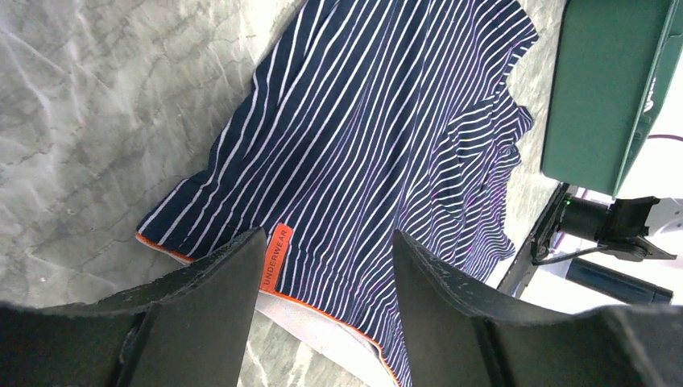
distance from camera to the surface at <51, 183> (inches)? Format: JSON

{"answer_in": 3.8}

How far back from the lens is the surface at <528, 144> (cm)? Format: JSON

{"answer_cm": 39.0}

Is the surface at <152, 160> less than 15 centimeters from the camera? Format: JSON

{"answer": true}

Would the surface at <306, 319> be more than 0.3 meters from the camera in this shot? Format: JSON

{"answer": false}

